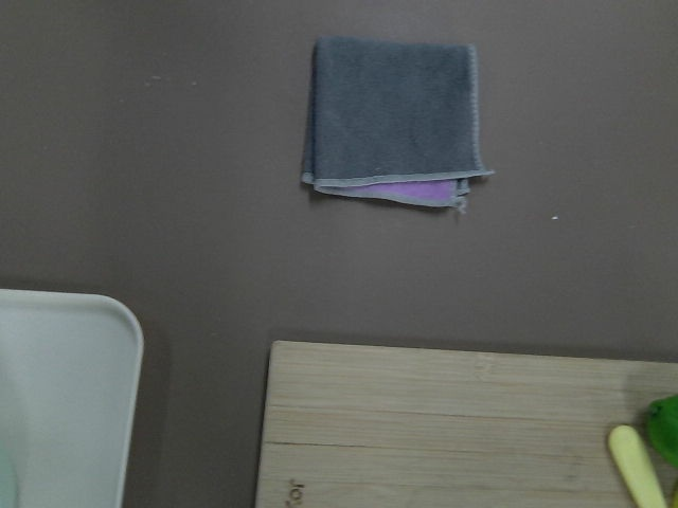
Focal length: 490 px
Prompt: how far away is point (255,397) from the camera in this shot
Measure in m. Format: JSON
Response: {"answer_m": 0.330}

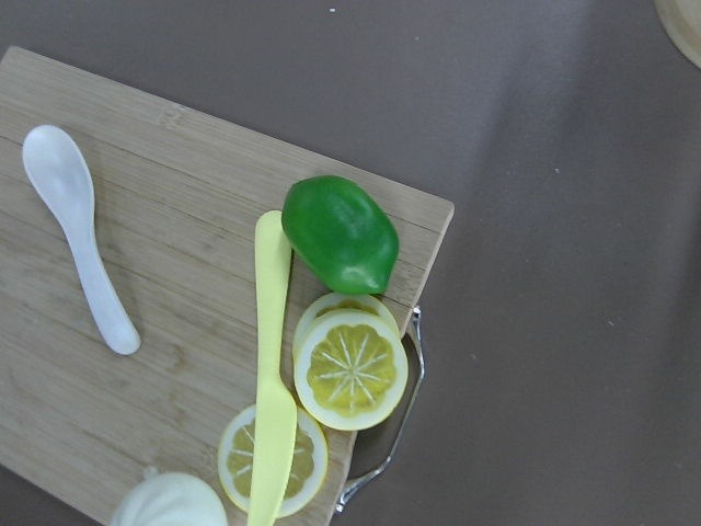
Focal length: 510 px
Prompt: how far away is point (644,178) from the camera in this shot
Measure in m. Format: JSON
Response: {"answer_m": 0.293}

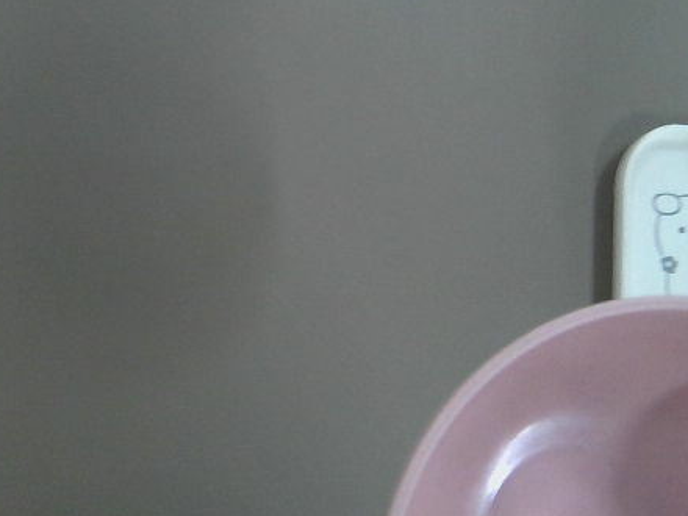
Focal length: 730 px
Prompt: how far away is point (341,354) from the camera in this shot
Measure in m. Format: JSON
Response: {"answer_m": 0.340}

